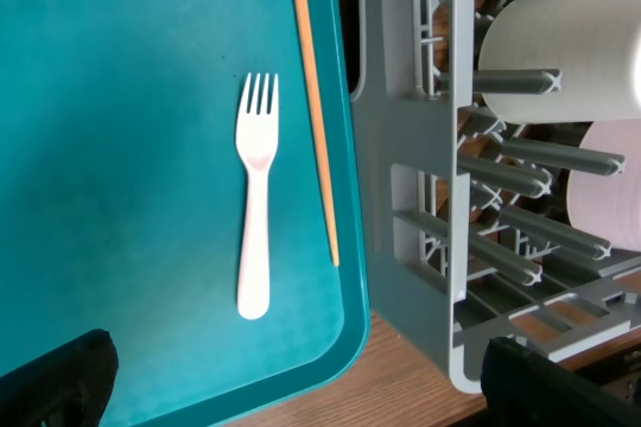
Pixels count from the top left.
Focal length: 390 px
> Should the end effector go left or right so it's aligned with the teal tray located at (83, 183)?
left
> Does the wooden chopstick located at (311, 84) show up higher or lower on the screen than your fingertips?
higher
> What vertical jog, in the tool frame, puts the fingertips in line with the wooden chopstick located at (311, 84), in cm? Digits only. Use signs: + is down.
-4.0
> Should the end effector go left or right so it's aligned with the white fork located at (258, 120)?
left
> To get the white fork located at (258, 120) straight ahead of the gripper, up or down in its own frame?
up
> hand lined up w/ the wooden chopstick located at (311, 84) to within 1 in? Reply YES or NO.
NO
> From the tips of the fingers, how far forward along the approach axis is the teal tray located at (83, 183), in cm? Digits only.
12.7
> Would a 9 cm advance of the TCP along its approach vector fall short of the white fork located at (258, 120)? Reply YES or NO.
YES
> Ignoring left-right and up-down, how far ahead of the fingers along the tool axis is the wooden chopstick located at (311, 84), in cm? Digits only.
17.2
